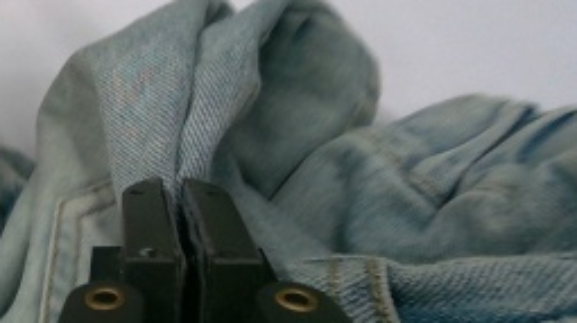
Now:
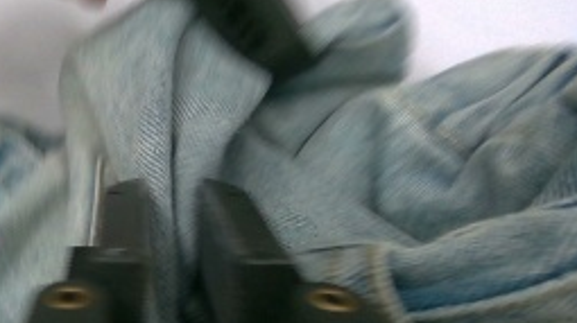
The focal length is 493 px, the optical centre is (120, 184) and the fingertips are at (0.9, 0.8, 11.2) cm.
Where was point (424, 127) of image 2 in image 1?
[398, 171]
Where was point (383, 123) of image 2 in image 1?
[358, 164]
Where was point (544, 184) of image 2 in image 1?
[531, 244]
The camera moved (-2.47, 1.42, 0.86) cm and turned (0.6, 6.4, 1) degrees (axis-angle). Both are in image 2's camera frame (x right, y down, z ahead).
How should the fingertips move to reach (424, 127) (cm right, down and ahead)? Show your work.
Same point in image 1: (398, 171)
Lens distortion: small
With the camera's turn undone = (398, 171) rotated by (-0.6, -6.4, -1) degrees = (329, 173)
Parallax in x = 329 − 424 = -95 px
Pixels from centre = 329 − 120 = 209 px
Depth = (focal length × move right − pixels from centre × move ahead) ÷ parallax = (493 × (-2.47) − 209 × 0.86) ÷ (-95) = (-1217.71 − 179.74) ÷ (-95) = -1397.45 ÷ (-95) = 14.7 cm
Right of the camera = (x − centre x) × depth ÷ focal length = (424 − 120) × 14.7 ÷ 493 = 9.1 cm
Down from the camera = (y − centre y) × depth ÷ focal length = (127 − 184) × 14.7 ÷ 493 = -1.7 cm
From the fingertips = (right, down, depth) − fingertips = (9.1, -1.7, 14.7) − (0.9, 0.8, 11.2) = (8.2, -2.5, 3.5) cm
Is that point where the fingertips would close? no
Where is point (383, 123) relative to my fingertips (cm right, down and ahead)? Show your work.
Same point in image 1: (358, 164)
Lens distortion: small
With the camera's turn undone = (358, 164) rotated by (-0.6, -6.4, -1) degrees = (293, 166)
Parallax in x = 293 − 383 = -90 px
Pixels from centre = 293 − 120 = 173 px
Depth = (focal length × move right − pixels from centre × move ahead) ÷ parallax = (493 × (-2.47) − 173 × 0.86) ÷ (-90) = (-1217.71 − 148.78) ÷ (-90) = -1366.49 ÷ (-90) = 15.2 cm
Right of the camera = (x − centre x) × depth ÷ focal length = (383 − 120) × 15.2 ÷ 493 = 8.1 cm
Down from the camera = (y − centre y) × depth ÷ focal length = (123 − 184) × 15.2 ÷ 493 = -1.9 cm
From the fingertips = (right, down, depth) − fingertips = (8.1, -1.9, 15.2) − (0.9, 0.8, 11.2) = (7.2, -2.7, 4.0) cm
Is that point where the fingertips would close? no
